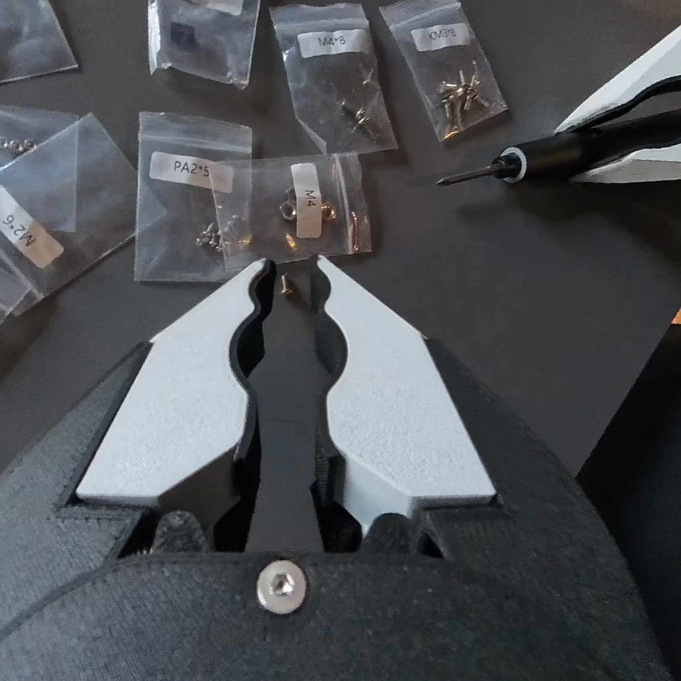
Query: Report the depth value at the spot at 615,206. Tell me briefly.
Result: 22.2 cm.
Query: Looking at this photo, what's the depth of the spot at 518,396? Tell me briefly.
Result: Looks like 20.4 cm.
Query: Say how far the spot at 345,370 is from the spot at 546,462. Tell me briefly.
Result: Looks like 3.8 cm.
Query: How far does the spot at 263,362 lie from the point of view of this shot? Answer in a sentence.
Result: I'd say 15.9 cm.
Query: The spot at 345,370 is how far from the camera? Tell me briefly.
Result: Roughly 8.9 cm from the viewpoint.
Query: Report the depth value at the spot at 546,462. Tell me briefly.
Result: Looks like 7.5 cm.
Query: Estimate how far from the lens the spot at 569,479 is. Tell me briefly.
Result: 7.3 cm, roughly.
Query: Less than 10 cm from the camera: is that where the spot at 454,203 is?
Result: No
